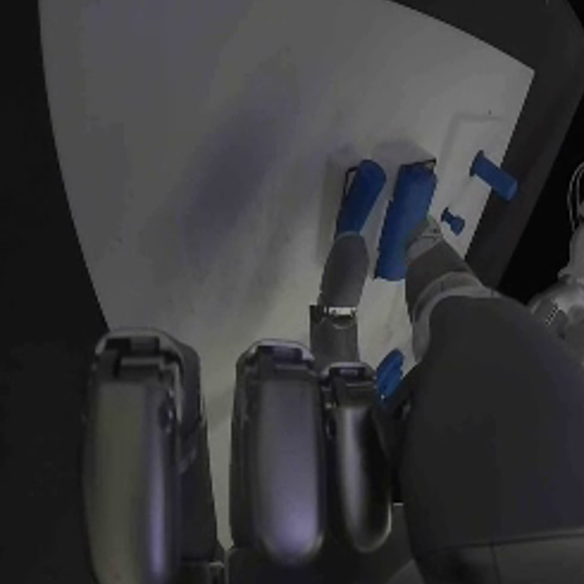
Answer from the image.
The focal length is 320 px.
Along the optical axis, the point at <492, 239> lies beyond the point at <196, 339> by 10.1 in.
Going straight from the point at <523, 148> to the point at <539, 75> covers 3.5 in.
The depth of the point at <277, 132> is 5.1 in.
A straight line from the point at <492, 239> to the point at <439, 1> would be 14.0 in long.
